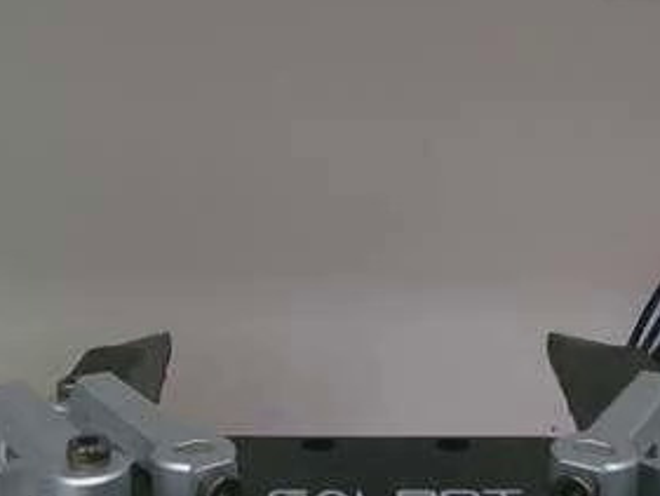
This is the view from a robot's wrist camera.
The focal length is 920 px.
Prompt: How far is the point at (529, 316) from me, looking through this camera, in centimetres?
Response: Roughly 55.4 centimetres.

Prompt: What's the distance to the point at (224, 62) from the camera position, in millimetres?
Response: Roughly 436 millimetres.

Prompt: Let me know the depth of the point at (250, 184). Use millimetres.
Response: Roughly 456 millimetres.

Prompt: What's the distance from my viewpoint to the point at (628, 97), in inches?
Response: Roughly 21.9 inches.

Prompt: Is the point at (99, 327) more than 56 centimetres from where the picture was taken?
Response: No.

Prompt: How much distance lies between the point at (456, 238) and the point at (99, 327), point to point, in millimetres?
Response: Roughly 202 millimetres.

